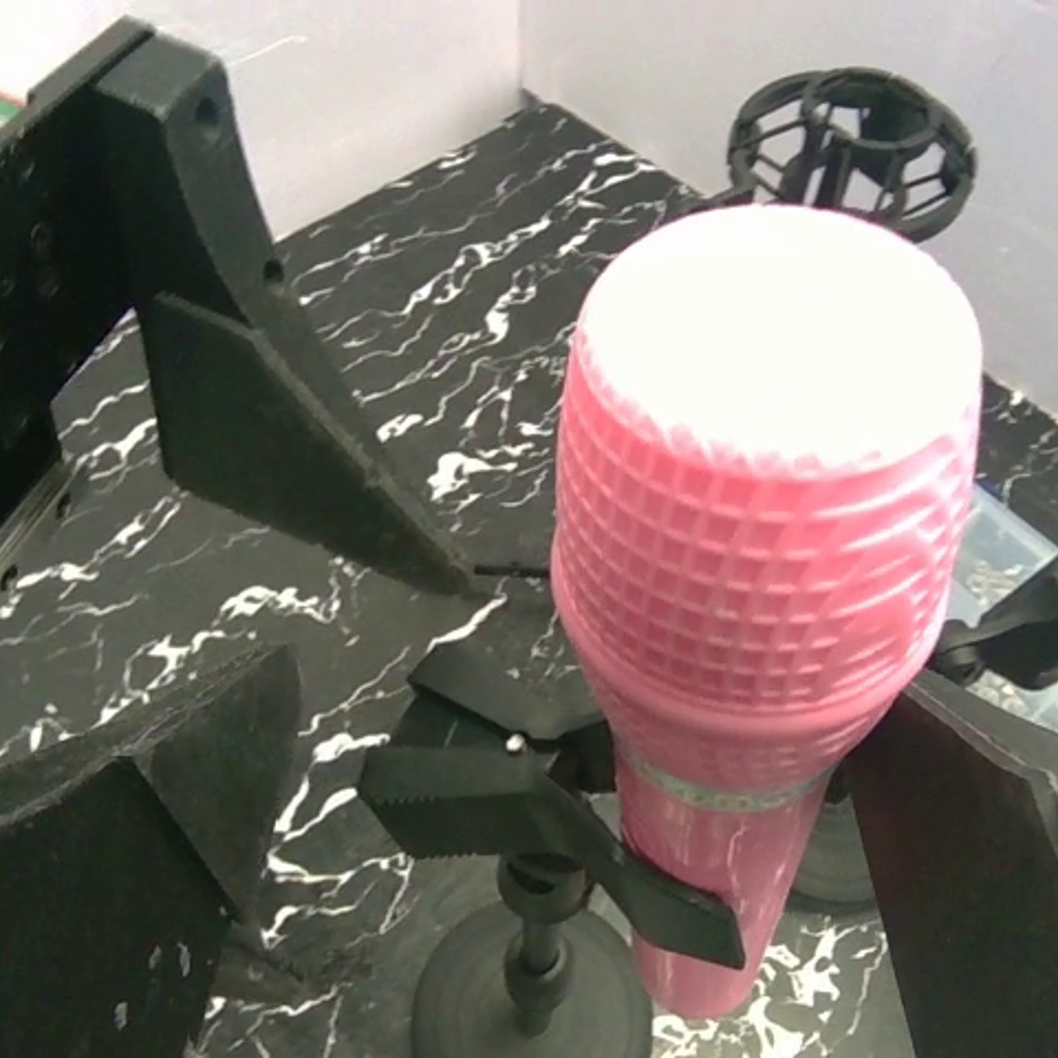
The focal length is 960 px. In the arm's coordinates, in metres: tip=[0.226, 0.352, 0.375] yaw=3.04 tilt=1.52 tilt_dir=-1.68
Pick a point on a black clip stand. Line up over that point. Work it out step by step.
Black clip stand: at (481, 781)
Going straight down, the gripper lands at: (564, 661)
Offset right in the picture ≈ -0.013 m
Offset up in the picture ≈ -0.002 m
Picture right, in the arm's axes = (cos(yaw), sin(yaw)) = (cos(3.04), sin(3.04)) = (-0.995, 0.101)
Picture up, in the arm's axes = (-sin(yaw), cos(yaw)) = (-0.101, -0.995)
Move = offset right × picture right + offset up × picture up = -0.013 × (-0.995, 0.101) + (-0.002) × (-0.101, -0.995) = (0.013, 0.001) m
Goal = tip + move = (0.226, 0.352) + (0.013, 0.001) = (0.239, 0.353) m
Distance to move = √(0.013² + 0.001²) = 0.013 m
Lined up already (within 0.02 m)? 0.013 < 0.02, so yes
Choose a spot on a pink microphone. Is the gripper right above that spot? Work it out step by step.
Pink microphone: at (765, 446)
Going straight down, the gripper lands at: (564, 661)
Offset right in the picture ≈ 0.013 m
Offset up in the picture ≈ -0.020 m (as if seen from straight overhead; perspective puts the point's pixel above the landing spot)
Picture right, in the arm's axes = (cos(yaw), sin(yaw)) = (cos(3.04), sin(3.04)) = (-0.995, 0.101)
Picture up, in the arm's axes = (-sin(yaw), cos(yaw)) = (-0.101, -0.995)
Move = offset right × picture right + offset up × picture up = 0.013 × (-0.995, 0.101) + (-0.020) × (-0.101, -0.995) = (-0.011, 0.021) m
Goal = tip + move = (0.226, 0.352) + (-0.011, 0.021) = (0.215, 0.373) m
Distance to move = √((-0.011)² + 0.021²) = 0.024 m
Lined up (within 0.02 m)? 0.024 ≥ 0.02, so no
